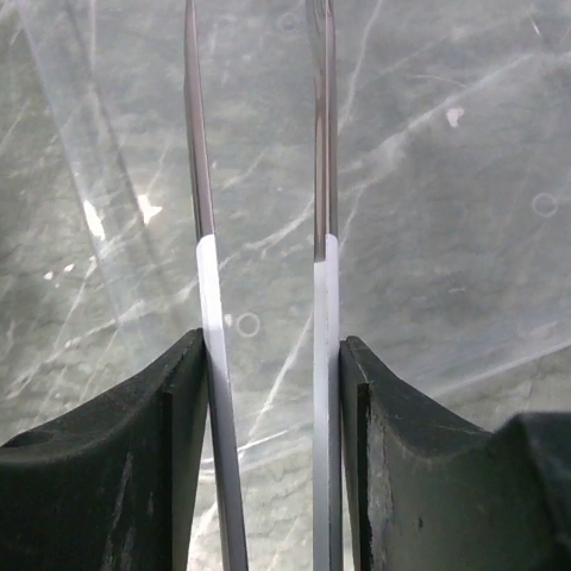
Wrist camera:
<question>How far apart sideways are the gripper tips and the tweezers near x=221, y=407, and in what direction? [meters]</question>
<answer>0.014 meters left</answer>
